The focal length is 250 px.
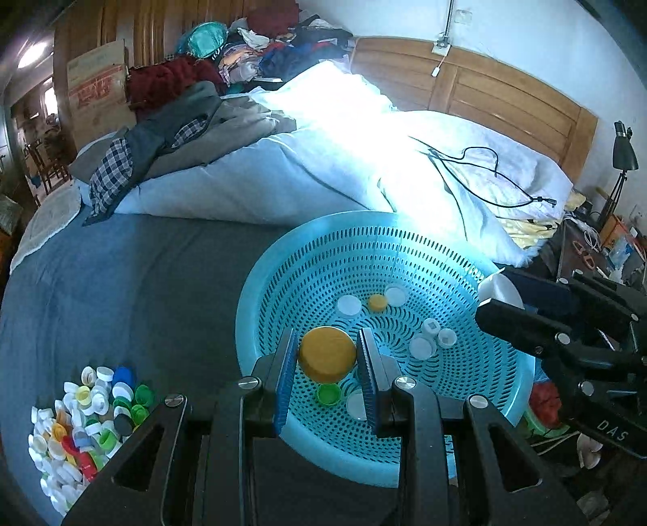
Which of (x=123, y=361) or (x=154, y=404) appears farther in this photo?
(x=123, y=361)

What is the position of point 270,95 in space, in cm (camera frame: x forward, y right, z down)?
(89.2, -24.1, -80.5)

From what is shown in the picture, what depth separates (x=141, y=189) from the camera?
50.9 cm

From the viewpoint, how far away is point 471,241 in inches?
17.66

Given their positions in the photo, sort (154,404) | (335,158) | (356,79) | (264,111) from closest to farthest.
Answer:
(154,404)
(335,158)
(264,111)
(356,79)

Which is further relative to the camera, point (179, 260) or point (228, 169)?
point (228, 169)

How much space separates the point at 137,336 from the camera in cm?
29.6

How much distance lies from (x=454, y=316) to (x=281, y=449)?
316mm

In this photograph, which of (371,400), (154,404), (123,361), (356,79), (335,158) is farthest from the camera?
(356,79)

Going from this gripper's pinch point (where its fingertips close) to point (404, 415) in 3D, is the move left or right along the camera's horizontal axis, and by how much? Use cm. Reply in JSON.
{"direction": "right", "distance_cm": 2.6}

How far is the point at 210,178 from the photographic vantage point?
0.526m

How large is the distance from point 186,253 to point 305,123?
1.972 feet

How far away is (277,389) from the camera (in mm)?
78

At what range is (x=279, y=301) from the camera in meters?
0.298

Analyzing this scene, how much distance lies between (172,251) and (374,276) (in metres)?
0.390

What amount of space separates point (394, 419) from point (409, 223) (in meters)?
0.346

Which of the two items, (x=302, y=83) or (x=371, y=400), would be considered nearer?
(x=371, y=400)

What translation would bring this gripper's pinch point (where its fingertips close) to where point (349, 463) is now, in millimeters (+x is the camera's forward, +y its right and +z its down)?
(17, 20, 108)

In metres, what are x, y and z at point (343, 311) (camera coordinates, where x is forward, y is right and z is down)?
(0.361, 0.029, 0.055)

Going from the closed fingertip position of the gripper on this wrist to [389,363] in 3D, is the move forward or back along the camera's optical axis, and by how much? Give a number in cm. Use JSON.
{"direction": "back", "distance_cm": 4.0}

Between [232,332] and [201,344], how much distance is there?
4.9cm

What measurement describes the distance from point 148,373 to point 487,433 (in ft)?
1.222

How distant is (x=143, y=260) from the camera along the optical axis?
40.3 cm

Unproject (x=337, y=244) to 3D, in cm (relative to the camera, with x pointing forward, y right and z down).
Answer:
(36.5, 2.0, -4.3)

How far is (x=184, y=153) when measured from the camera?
569mm

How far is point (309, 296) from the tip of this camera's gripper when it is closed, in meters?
0.228

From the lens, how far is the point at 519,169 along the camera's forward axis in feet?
1.815
